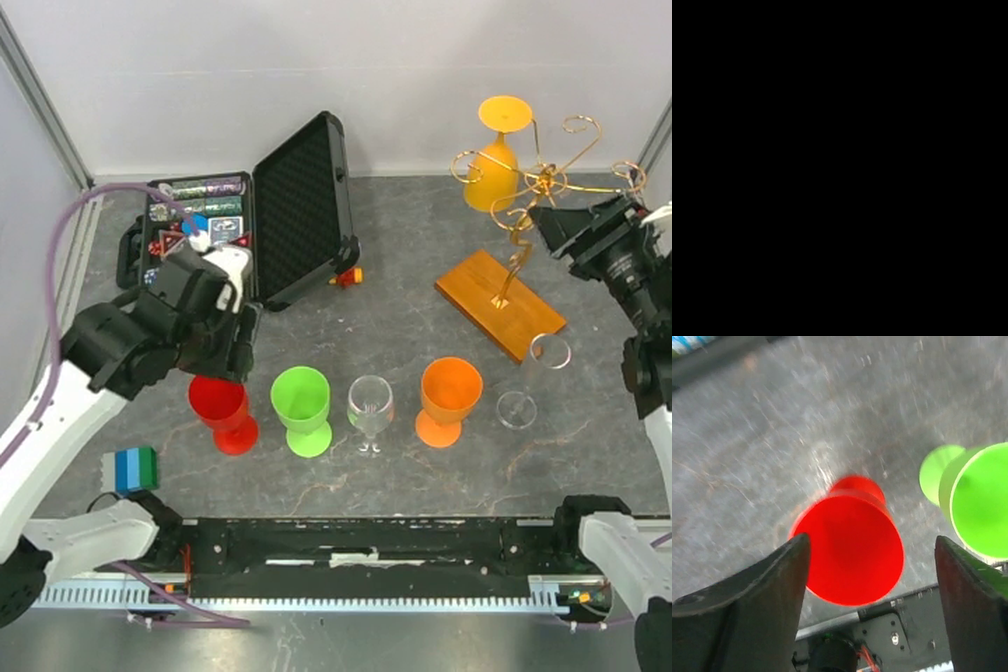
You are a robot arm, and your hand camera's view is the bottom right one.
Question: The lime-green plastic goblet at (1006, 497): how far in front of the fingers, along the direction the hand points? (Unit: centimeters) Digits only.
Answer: 9.5

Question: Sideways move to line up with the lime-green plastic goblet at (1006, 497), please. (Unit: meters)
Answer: 0.117 right

